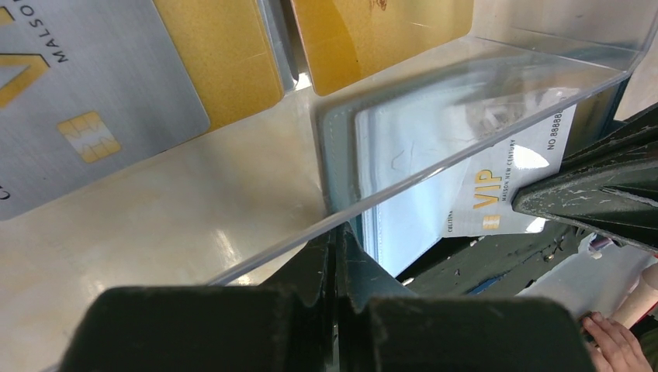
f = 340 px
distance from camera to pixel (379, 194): 14.2 cm
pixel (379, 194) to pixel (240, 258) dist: 6.3 cm
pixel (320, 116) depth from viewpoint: 12.4 cm
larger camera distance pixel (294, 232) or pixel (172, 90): pixel (294, 232)
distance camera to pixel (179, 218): 11.4 cm
